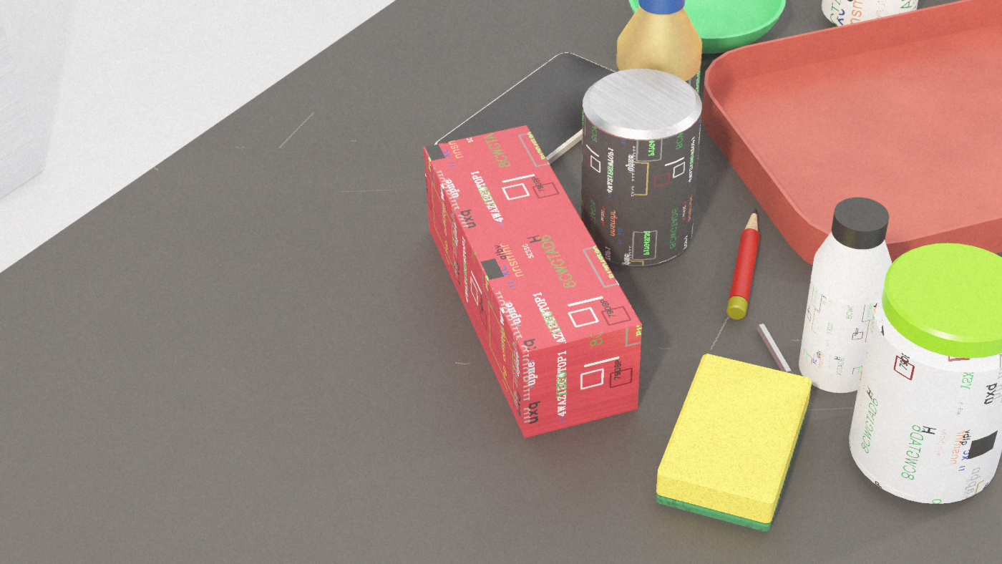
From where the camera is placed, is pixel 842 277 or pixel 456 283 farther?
pixel 456 283

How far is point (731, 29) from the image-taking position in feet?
3.972

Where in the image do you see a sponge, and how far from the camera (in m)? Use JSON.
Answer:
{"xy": [733, 442], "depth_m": 0.859}

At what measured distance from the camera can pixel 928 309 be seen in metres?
0.788

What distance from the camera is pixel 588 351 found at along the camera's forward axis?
0.870m

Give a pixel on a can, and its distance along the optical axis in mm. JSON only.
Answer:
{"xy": [640, 165], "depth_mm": 951}

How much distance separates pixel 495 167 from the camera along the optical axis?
97.9 centimetres

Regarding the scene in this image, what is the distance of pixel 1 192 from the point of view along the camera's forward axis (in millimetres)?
2545

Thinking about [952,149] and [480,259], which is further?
[952,149]

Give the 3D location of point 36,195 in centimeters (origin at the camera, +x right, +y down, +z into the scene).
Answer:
(-76.6, -14.4, 256.1)

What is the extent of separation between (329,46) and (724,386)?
0.482 meters

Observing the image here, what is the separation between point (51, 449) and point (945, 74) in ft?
2.281

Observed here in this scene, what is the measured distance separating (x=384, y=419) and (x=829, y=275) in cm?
27.1

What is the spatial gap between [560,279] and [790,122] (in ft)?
0.999

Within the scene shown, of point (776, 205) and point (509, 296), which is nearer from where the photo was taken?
point (509, 296)

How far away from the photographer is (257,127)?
1.137 metres

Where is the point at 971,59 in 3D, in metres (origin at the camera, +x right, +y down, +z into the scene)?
(0.356, -0.169, 1.175)

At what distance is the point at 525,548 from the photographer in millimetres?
841

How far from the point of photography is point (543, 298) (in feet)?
2.908
